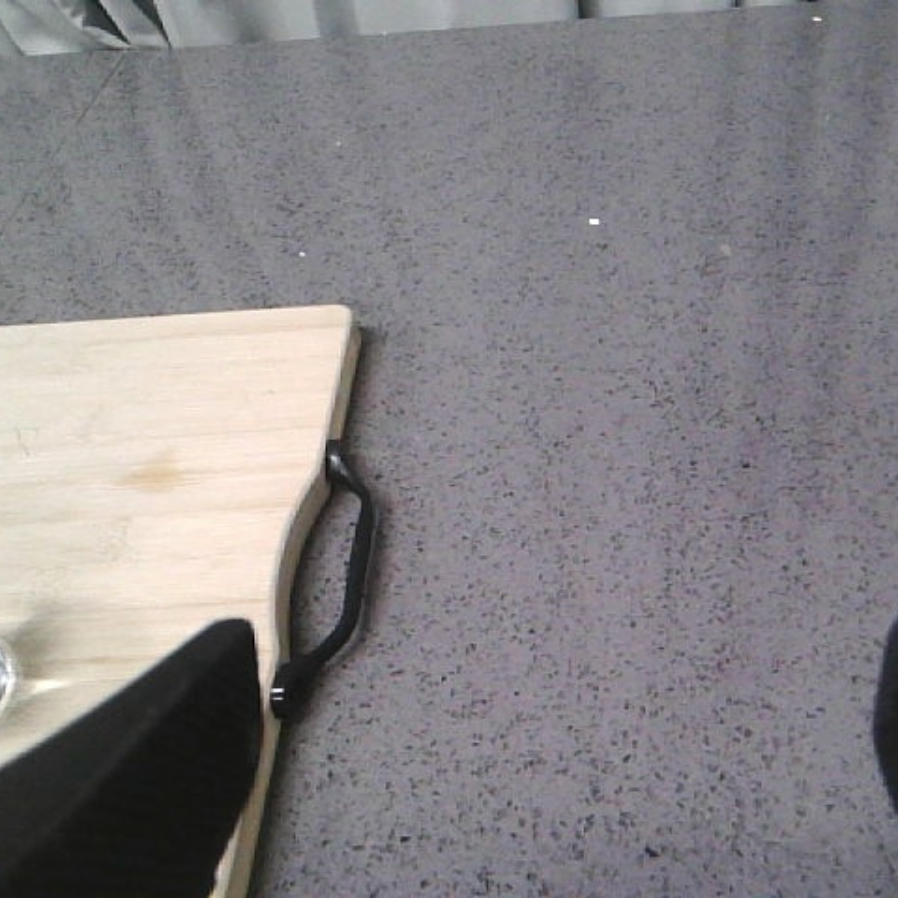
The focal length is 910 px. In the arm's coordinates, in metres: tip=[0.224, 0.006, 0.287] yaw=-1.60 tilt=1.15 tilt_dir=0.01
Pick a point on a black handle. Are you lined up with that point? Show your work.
Black handle: pixel (294, 678)
Spot straight below the gripper: below the picture
Offset right in the picture: about -0.108 m
Offset up in the picture: about 0.096 m
Picture right, in the arm's axes = (cos(yaw), sin(yaw)) = (cos(-1.60), sin(-1.60)) = (-0.029, -1.000)
Picture up, in the arm's axes = (-sin(yaw), cos(yaw)) = (1.000, -0.029)
Move = offset right * picture right + offset up * picture up = -0.108 * (-0.029, -1.000) + 0.096 * (1.000, -0.029) = (0.099, 0.105) m
Target = tip + move = (0.224, 0.006) + (0.099, 0.105) = (0.323, 0.111) m
Length of the move = sqrt(0.099^2 + 0.105^2) = 0.144 m
Lined up (within 0.02 m)? 0.144 >= 0.02, so no
